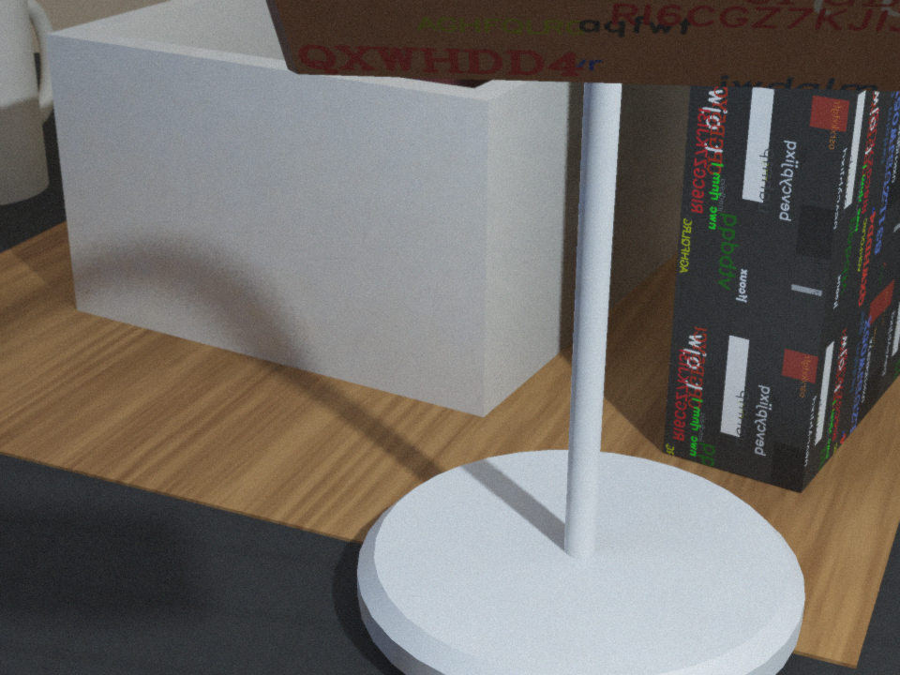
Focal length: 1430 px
The 3D distance between the spot at pixel x=19, y=181 and the spot at pixel x=542, y=569 comes to 45.1 cm.
The actual distance between the spot at pixel x=677, y=95 and the spot at pixel x=822, y=542 is close to 25.6 cm.
Seen from the camera, the spot at pixel x=19, y=181 lies at a depth of 75.1 cm.
Looking at the spot at pixel x=822, y=542 and the spot at pixel x=189, y=22, the camera sits closer to the spot at pixel x=822, y=542.
